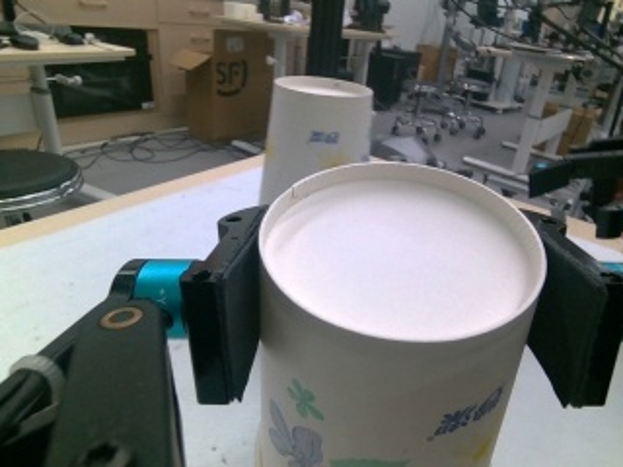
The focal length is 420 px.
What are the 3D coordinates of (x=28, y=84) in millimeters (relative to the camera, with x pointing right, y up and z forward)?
(-1076, 570, 1707)

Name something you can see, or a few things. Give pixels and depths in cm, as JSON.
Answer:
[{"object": "cup", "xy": [398, 263], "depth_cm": 8.5}]

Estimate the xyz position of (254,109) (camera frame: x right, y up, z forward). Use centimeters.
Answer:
(-35.4, 78.2, 271.3)

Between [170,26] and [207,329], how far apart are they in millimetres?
2980

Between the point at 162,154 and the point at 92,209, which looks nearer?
the point at 92,209

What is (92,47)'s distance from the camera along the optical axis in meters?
1.493

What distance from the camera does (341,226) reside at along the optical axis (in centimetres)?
9.3

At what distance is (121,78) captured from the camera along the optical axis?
2.572 m

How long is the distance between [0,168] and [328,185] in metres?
1.222

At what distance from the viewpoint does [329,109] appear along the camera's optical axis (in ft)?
0.688

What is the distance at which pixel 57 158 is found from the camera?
45.48 inches

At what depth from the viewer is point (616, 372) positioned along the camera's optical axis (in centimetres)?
29.7

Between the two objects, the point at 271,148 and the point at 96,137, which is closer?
the point at 271,148

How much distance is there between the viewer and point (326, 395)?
0.078 metres

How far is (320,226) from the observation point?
9.3 centimetres

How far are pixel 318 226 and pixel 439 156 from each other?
9.581ft

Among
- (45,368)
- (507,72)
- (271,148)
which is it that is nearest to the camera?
(45,368)

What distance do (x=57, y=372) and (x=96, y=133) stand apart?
9.323ft
